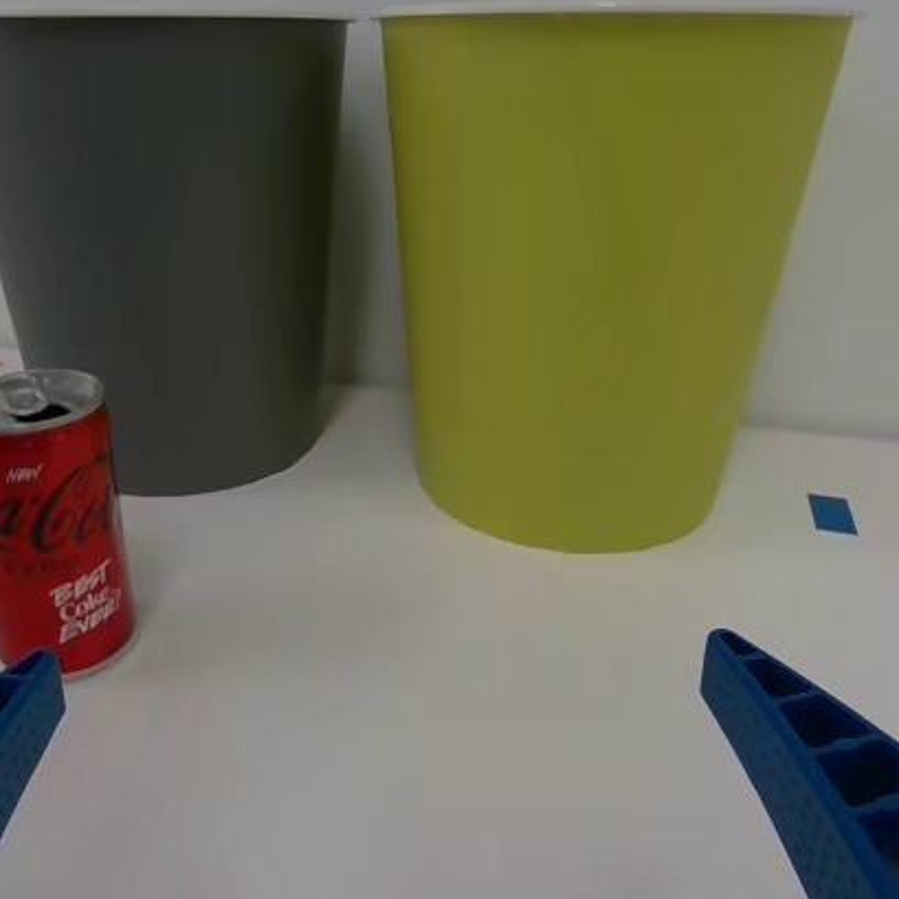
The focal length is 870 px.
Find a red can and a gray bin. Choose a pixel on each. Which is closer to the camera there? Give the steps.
Red can: at (45, 517), depth: about 28.5 cm
Gray bin: at (148, 238), depth: about 38.1 cm
Compare the depths: 28.5 < 38.1
Answer: red can
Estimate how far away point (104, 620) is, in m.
0.31
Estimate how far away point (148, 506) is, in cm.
43.4
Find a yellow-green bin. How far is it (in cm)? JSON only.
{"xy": [607, 260], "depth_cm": 33.2}
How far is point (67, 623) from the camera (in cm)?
30.3
